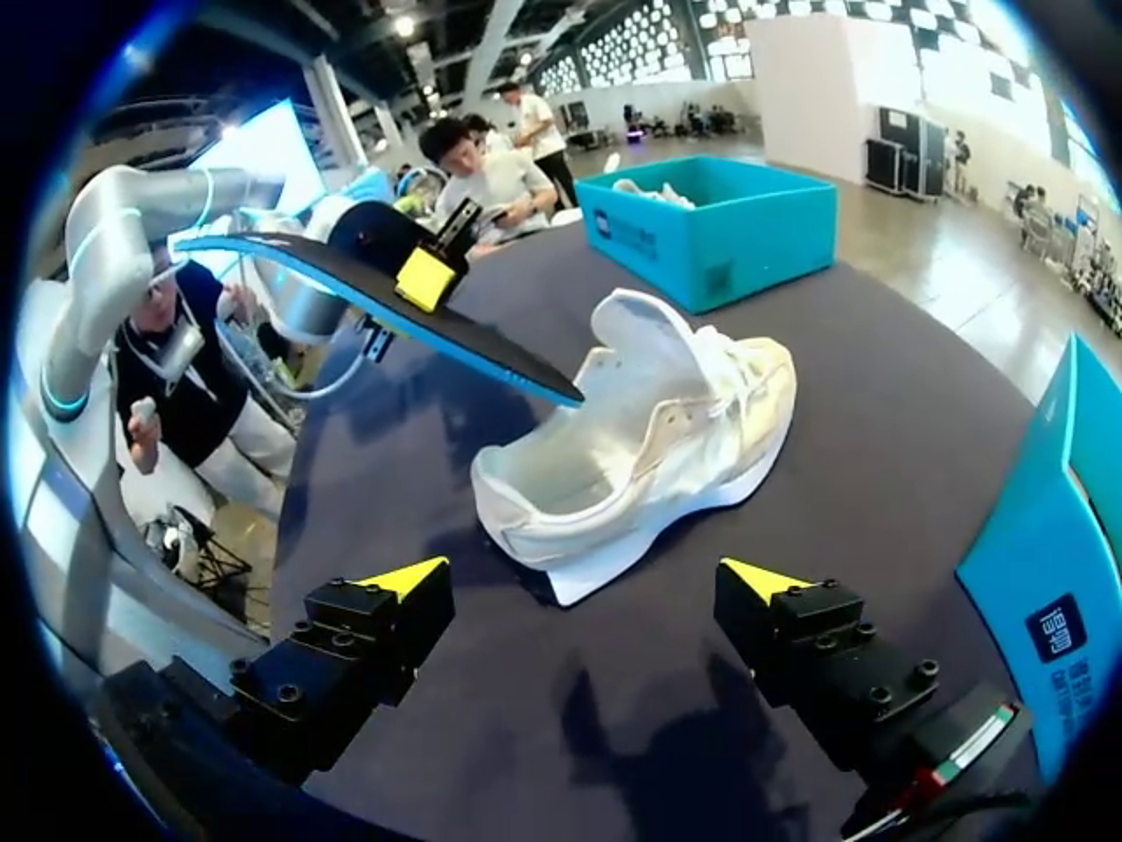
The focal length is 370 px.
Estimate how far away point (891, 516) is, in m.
0.217
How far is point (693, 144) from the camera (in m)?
4.578
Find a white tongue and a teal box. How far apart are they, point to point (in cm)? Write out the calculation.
White tongue: pixel (637, 325), depth ≈ 20.6 cm
Teal box: pixel (761, 227), depth ≈ 37.6 cm
Gap across the image ≈ 27.4 cm
Depth gap = 37.6 − 20.6 = 17.0 cm
Total distance = √(gap across the image² + depth gap²) = √(27.4² + 17.0²) = 32.2 cm
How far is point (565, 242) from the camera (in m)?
0.728
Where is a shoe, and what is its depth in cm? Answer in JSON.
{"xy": [675, 434], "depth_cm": 20.6}
